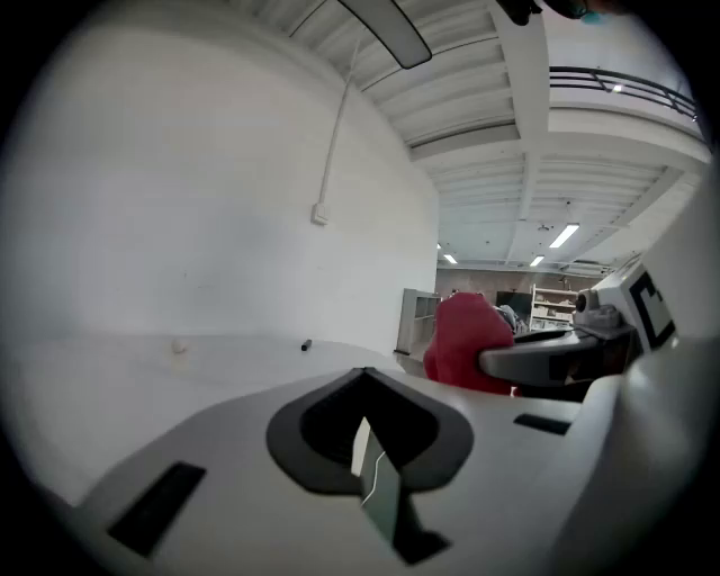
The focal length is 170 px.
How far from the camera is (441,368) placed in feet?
0.505

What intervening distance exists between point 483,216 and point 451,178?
118.7 centimetres

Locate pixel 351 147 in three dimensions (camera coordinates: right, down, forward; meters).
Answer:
(-0.053, -0.890, 0.886)

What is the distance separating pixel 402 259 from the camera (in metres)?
1.422

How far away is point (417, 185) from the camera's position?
159.5cm

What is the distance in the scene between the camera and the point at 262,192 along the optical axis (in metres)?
0.578

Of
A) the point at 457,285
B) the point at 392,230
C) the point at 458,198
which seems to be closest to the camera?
the point at 392,230

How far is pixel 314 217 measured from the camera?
2.426 feet

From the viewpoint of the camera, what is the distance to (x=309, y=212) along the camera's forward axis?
29.61 inches

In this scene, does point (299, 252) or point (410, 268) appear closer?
point (299, 252)

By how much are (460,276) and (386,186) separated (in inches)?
193.10

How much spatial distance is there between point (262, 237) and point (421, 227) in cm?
156.8

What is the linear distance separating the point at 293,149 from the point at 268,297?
69.7 centimetres

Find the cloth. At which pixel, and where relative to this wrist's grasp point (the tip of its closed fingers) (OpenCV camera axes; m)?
(466, 339), offset (0.097, -0.004, 0.039)

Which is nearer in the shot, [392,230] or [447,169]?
[392,230]

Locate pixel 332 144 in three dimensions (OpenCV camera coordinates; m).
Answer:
(-0.155, -0.814, 0.777)

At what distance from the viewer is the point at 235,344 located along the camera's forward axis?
0.488 meters

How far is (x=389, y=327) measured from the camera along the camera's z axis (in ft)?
4.489
